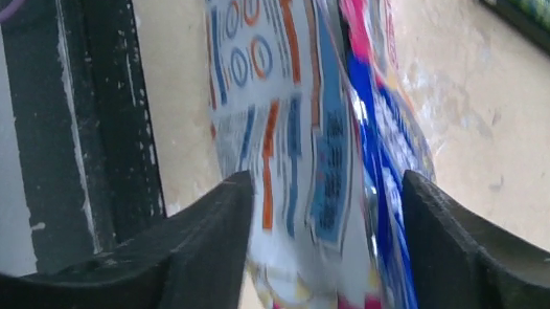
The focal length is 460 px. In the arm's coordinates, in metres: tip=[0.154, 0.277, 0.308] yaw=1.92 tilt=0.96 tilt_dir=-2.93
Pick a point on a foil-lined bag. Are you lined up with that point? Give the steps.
Foil-lined bag: pixel (314, 126)
Spot straight below the gripper: (300, 199)
Gap right in the image ≈ 0.004 m
Gap up in the image ≈ 0.032 m
Image right, in the arm's axes = (cos(yaw), sin(yaw)) = (cos(1.92), sin(1.92)) = (-0.342, 0.940)
Image up, in the arm's axes = (-sin(yaw), cos(yaw)) = (-0.940, -0.342)
Move = gap right · image right + gap up · image up = 0.004 · (-0.342, 0.940) + 0.032 · (-0.940, -0.342) = (-0.031, -0.007) m
Goal = tip + move = (0.154, 0.277) + (-0.031, -0.007) = (0.123, 0.270) m
Distance to move = √((-0.031)² + (-0.007)²) = 0.032 m
Lined up (within 0.02 m)? 0.032 ≥ 0.02, so no
